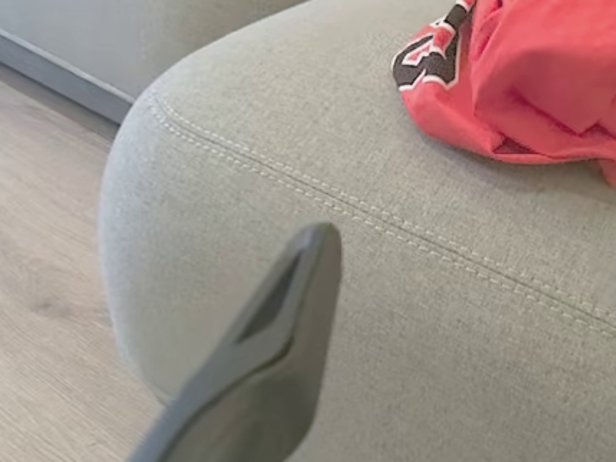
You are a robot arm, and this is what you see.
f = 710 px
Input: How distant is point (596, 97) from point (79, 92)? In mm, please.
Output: Estimated: 798 mm.
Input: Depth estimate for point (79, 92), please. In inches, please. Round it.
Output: Maybe 39 in.
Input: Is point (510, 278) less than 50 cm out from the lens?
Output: Yes.
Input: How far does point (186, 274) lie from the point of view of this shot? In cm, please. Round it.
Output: Its depth is about 46 cm.
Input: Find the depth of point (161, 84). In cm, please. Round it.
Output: It's about 48 cm away.
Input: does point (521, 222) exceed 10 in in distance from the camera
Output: Yes.
